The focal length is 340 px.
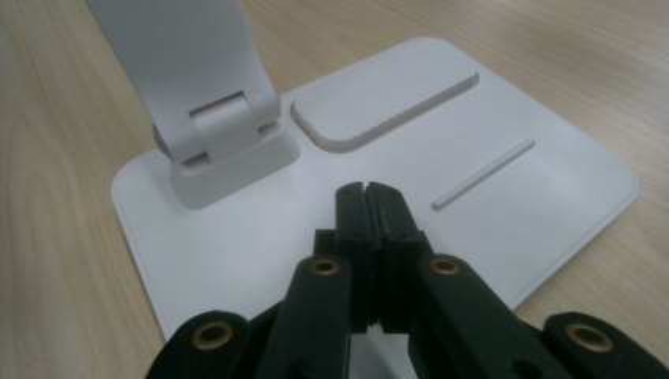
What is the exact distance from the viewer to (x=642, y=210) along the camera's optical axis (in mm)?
135

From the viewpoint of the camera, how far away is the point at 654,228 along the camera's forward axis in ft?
0.427

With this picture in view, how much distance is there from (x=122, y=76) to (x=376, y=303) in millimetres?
197

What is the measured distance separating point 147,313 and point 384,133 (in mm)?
107

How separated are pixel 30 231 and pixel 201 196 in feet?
0.255

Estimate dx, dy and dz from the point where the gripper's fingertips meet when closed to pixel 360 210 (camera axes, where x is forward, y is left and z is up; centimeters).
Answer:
(-2.6, 0.2, 0.1)

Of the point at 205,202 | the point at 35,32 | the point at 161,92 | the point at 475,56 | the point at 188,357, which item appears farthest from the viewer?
the point at 35,32

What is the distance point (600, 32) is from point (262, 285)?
10.15 inches

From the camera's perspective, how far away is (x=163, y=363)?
5.0cm

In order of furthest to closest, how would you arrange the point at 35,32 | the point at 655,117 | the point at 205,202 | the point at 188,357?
the point at 35,32, the point at 655,117, the point at 205,202, the point at 188,357

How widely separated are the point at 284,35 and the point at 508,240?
18.2cm

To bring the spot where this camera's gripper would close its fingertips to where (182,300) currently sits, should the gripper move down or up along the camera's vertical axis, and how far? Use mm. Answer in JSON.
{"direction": "down", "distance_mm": 26}

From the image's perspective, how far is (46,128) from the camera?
6.66 inches

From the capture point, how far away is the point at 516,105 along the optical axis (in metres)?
0.148

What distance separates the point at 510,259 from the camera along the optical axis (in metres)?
0.108

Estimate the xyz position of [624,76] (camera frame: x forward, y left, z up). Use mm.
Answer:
(189, -161, 63)

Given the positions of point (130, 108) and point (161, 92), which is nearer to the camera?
point (161, 92)

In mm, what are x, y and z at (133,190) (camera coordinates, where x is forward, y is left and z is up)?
(122, 72, 0)

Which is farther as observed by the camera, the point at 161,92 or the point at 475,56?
the point at 475,56

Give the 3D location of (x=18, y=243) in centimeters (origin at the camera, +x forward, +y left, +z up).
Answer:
(13.0, 12.1, -2.1)

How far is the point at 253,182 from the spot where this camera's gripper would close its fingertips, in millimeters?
40

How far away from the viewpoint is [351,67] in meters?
0.160

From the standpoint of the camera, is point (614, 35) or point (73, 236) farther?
point (614, 35)

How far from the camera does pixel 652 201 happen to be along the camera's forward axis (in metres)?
0.138

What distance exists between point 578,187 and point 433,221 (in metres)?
0.058

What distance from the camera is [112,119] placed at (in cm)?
17.3

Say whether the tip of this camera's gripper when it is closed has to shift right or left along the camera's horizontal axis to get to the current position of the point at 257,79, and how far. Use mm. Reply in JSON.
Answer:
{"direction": "left", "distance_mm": 32}
